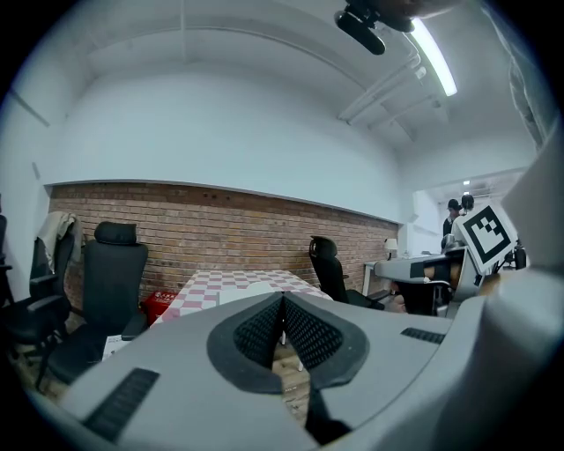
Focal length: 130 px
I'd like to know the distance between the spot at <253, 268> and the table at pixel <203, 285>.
498 millimetres
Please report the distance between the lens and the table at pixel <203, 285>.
686 millimetres
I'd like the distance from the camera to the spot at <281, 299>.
99 millimetres
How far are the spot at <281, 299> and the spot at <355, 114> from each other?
2435 millimetres
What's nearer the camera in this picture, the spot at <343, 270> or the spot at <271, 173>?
the spot at <271, 173>
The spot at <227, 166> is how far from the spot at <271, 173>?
370 millimetres
